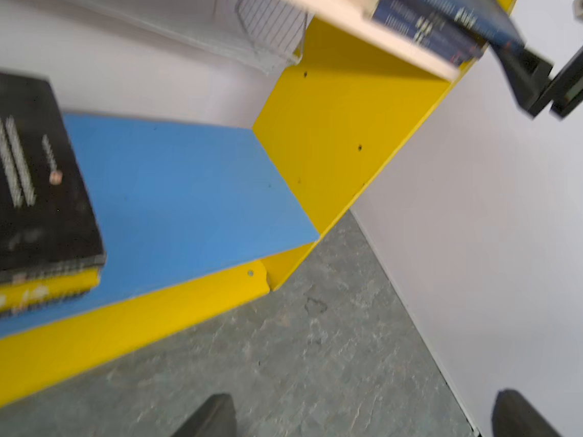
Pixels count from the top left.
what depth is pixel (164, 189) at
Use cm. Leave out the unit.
40.3
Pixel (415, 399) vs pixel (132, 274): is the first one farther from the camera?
Yep.
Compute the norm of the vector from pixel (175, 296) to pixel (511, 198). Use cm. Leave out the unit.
59.3
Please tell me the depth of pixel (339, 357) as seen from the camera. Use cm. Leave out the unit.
56.3
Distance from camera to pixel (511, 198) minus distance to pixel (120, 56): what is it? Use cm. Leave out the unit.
8.5
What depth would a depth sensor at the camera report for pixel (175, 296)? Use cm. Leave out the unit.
48.4
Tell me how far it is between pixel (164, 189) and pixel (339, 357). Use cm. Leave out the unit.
36.1
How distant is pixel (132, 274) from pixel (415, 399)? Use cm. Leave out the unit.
50.7
